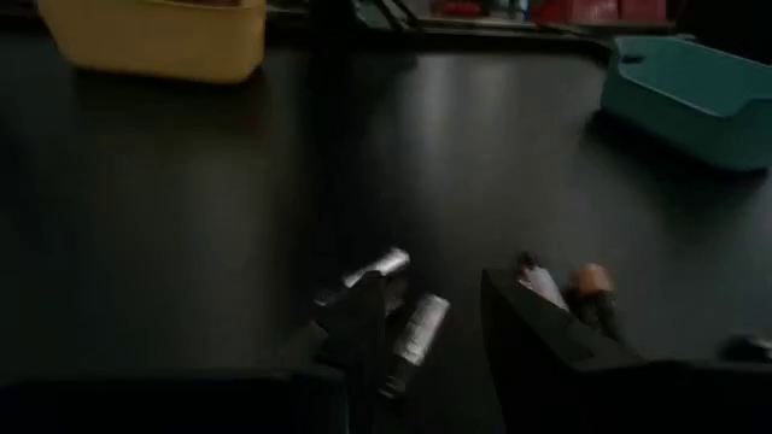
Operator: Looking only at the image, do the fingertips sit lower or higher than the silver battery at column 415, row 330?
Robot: In the image, the fingertips appear higher than the silver battery at column 415, row 330.
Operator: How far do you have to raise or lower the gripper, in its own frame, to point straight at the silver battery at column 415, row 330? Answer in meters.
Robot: It's 0.04 m down in the gripper's frame.
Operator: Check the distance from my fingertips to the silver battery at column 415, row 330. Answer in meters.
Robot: 0.05 m in a straight line.
